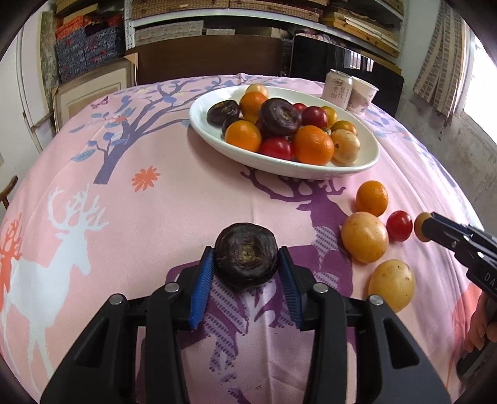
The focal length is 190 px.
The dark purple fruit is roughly 1.5 in across.
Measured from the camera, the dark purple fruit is 4.3 in away.
